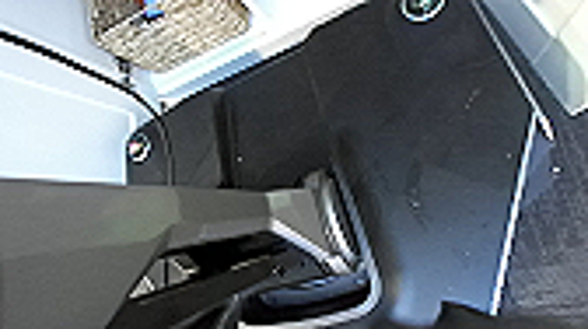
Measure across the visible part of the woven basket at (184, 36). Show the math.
Actual size ≈ 29.7 cm
Endpoints: (96, 36), (232, 36)
Size in the image = 232 − 96 = 136 px
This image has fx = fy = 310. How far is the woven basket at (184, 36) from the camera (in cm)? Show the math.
Distance from the camera = focal length × actual size ÷ size in the image = 310 × 29.7 ÷ 136 = 67.7 cm
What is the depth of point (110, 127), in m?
0.692
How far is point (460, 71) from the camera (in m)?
0.377
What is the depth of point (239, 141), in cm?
54.3
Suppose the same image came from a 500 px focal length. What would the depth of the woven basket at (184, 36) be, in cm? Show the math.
Distance from the camera = focal length × actual size ÷ size in the image = 500 × 29.7 ÷ 136 = 109.2 cm
